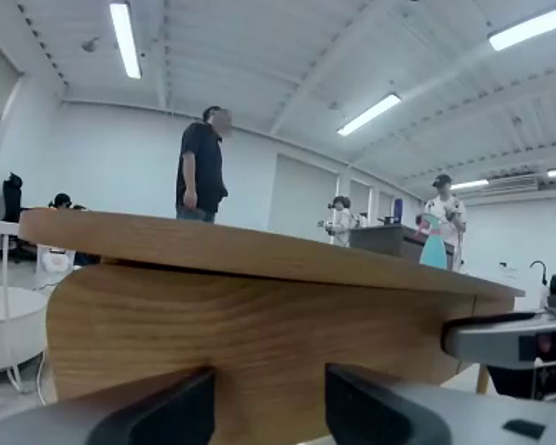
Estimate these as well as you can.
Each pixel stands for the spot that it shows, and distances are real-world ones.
(1) how far the spot at (152, 144) from the spot at (123, 193)
Solution: 0.90 metres or so.
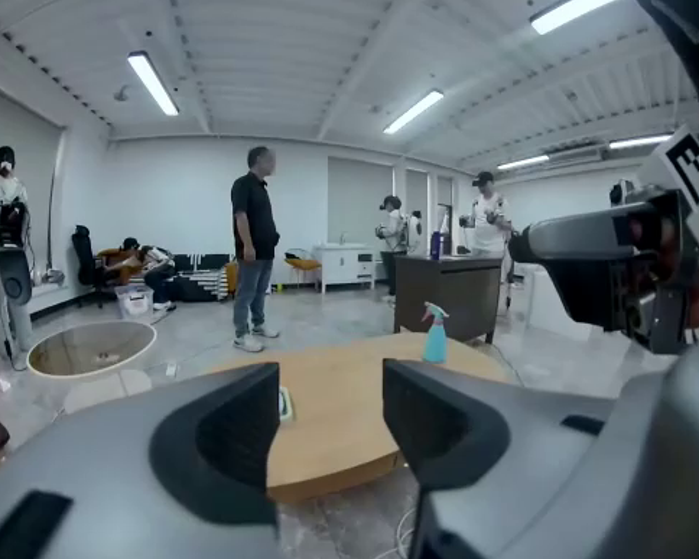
(2) how far the spot at (226, 304) from the table at (341, 418)
Solution: 2.65 metres or so.
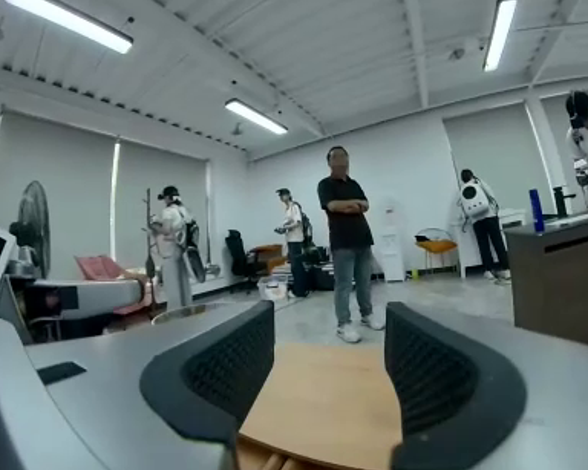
(3) how far the spot at (467, 193) from the tabletop at (322, 404)
Solution: 2.77 metres or so.
